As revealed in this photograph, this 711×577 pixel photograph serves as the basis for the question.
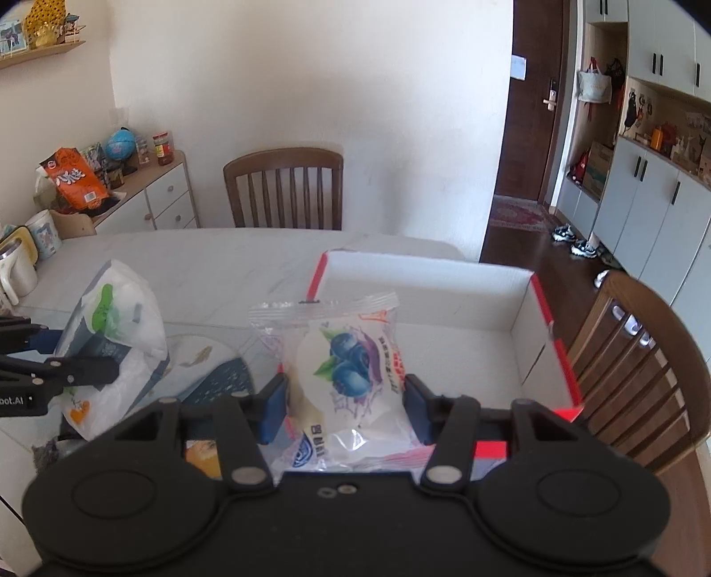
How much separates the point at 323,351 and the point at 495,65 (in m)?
1.239

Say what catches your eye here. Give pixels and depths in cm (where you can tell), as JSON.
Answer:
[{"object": "clear snack bag", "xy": [347, 360]}, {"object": "counter", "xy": [213, 262], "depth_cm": 59.7}]

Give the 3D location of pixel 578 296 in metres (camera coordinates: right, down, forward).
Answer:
(1.438, -0.044, 1.692)

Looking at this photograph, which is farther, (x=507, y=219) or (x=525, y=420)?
(x=507, y=219)

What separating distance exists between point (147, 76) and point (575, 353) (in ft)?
5.819

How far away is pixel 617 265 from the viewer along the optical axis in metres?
1.759

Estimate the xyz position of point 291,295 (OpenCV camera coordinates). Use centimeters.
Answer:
(-8.7, -1.3, 51.7)

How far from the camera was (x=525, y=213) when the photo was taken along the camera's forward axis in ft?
8.146

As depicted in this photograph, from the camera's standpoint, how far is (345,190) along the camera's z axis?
4.113ft

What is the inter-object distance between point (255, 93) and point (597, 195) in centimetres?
233.8

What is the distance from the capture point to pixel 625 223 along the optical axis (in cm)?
153.2

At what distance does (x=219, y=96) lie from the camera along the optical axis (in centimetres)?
101.8

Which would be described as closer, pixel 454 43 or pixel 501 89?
pixel 454 43

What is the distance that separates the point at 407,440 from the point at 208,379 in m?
0.343

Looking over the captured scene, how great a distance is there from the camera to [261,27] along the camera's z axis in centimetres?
83.5

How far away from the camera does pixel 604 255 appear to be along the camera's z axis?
6.187ft

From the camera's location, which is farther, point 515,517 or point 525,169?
point 525,169

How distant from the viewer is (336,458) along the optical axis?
0.112 metres
